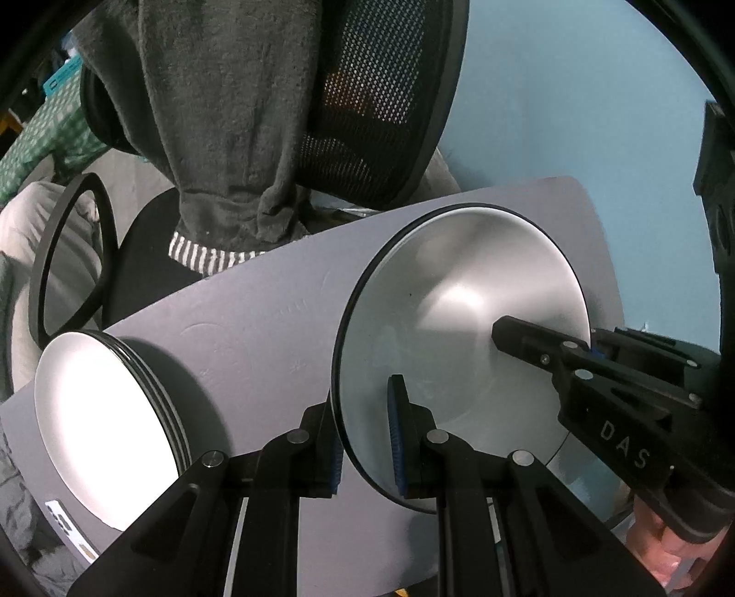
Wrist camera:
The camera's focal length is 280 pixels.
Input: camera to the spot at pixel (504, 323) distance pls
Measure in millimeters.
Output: 122 millimeters
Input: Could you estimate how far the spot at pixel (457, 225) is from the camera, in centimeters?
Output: 10.1 centimeters
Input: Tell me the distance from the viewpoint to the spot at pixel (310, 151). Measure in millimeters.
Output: 266 millimeters
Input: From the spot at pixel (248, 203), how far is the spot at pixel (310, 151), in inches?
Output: 4.7 inches
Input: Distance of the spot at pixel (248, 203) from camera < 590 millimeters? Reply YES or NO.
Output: YES
